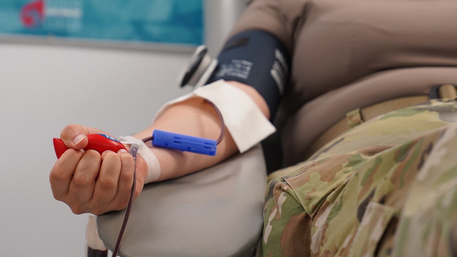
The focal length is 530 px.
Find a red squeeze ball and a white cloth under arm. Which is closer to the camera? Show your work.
Red squeeze ball: at (92, 144), depth ≈ 62.5 cm
White cloth under arm: at (232, 112), depth ≈ 87.5 cm
Depths: 62.5 < 87.5
Answer: red squeeze ball
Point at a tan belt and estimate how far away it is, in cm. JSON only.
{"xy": [391, 107], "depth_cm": 93.0}
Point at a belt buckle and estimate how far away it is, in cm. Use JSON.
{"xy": [436, 91], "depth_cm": 91.2}
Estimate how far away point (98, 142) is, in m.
0.628
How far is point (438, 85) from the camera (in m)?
0.928
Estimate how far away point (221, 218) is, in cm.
66.4
